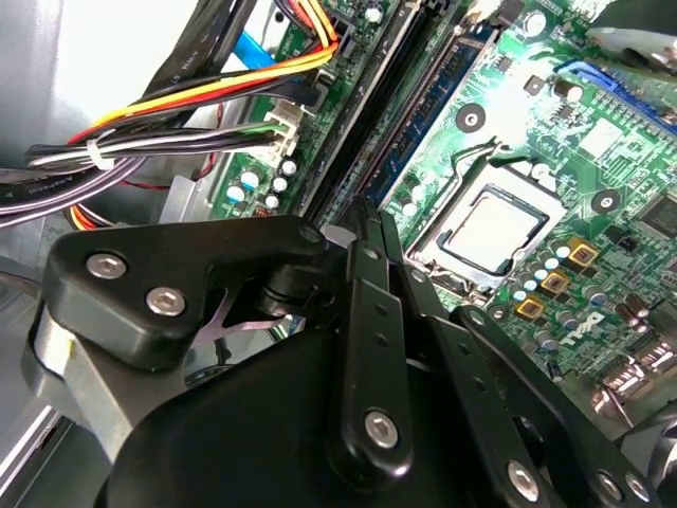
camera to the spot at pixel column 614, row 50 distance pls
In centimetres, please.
The spot at pixel column 614, row 50 is at a depth of 13.0 cm.
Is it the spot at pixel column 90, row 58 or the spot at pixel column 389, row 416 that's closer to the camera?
Checking the spot at pixel column 90, row 58 against the spot at pixel column 389, row 416, the one with less depth is the spot at pixel column 389, row 416.
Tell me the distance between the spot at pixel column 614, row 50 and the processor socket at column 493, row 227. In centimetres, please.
The spot at pixel column 614, row 50 and the processor socket at column 493, row 227 are 8.1 cm apart.
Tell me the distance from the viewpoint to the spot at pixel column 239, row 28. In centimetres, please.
In this image, the depth of the spot at pixel column 239, row 28 is roughly 11.8 cm.
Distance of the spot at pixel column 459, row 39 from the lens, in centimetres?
Seen from the camera, the spot at pixel column 459, row 39 lies at a depth of 15.1 cm.
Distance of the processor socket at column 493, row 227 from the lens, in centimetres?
The depth of the processor socket at column 493, row 227 is 19.0 cm.
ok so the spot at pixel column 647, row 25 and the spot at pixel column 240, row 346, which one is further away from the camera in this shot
In terms of distance to the camera, between the spot at pixel column 647, row 25 and the spot at pixel column 240, row 346 the larger belongs to the spot at pixel column 240, row 346.
